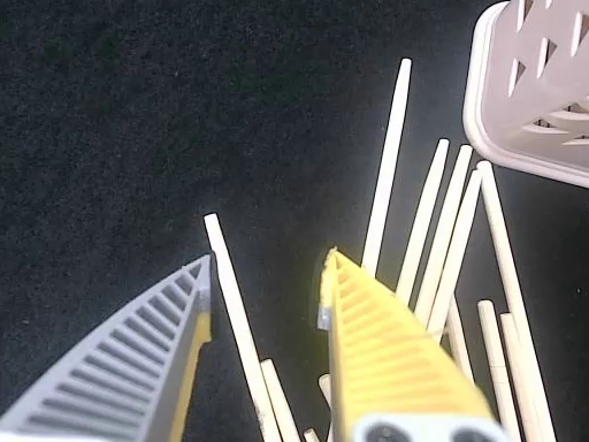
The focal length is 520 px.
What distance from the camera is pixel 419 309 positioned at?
7.97 inches

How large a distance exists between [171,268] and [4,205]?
0.064 meters

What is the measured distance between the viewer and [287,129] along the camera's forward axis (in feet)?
0.675

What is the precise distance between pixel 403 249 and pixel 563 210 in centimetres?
7.0

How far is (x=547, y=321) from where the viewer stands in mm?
211

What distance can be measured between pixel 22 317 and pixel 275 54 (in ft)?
0.447

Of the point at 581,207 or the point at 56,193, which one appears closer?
the point at 56,193

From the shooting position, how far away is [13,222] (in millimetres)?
183

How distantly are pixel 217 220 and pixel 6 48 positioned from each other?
0.343 ft

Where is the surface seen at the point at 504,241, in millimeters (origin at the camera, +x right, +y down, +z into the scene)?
(83, 8, 213)

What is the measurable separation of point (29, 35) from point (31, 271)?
91 mm

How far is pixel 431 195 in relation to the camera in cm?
21.1

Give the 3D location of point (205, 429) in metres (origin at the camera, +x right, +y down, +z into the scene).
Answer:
(-0.031, 0.071, 0.182)

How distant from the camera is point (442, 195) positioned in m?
0.211

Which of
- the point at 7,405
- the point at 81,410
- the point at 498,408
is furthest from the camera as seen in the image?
the point at 498,408

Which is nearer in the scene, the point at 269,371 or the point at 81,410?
the point at 81,410

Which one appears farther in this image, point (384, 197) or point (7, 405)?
point (384, 197)

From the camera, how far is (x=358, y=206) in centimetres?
20.5

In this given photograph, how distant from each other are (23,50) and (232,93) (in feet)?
0.268

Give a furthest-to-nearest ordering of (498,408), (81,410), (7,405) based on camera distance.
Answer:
(498,408) → (7,405) → (81,410)

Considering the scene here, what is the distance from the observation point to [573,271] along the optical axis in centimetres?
21.6

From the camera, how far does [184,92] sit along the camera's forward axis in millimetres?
201

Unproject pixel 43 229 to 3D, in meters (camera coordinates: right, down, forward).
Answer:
(-0.090, 0.003, 0.184)
